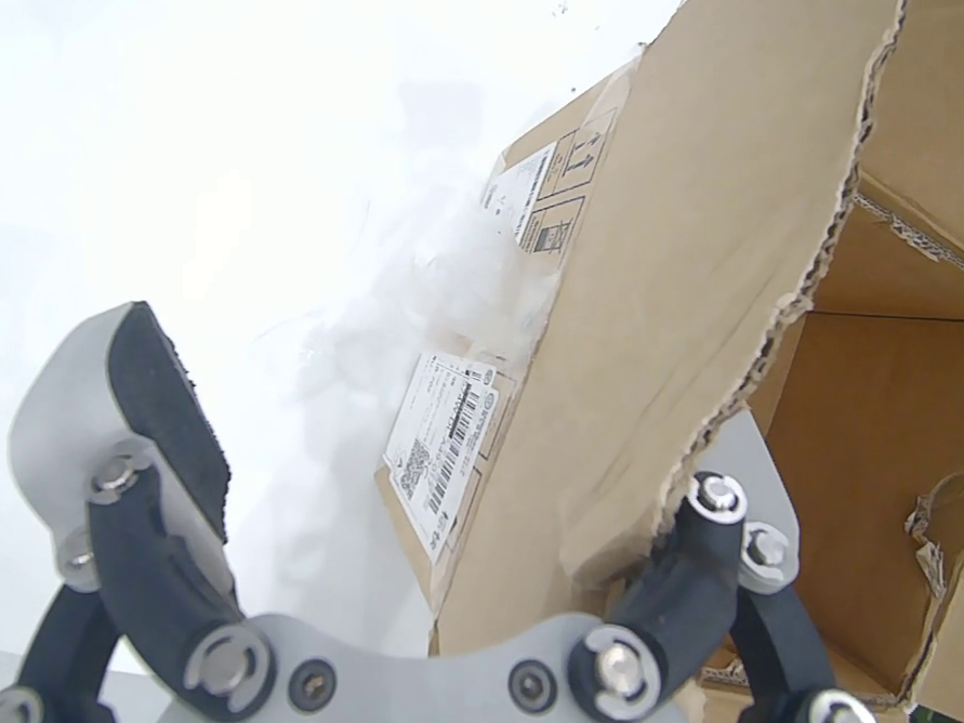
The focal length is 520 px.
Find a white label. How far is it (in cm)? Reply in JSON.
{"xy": [449, 405], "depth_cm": 25.2}
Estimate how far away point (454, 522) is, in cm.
20.4
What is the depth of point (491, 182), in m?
0.340
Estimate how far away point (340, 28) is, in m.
0.317
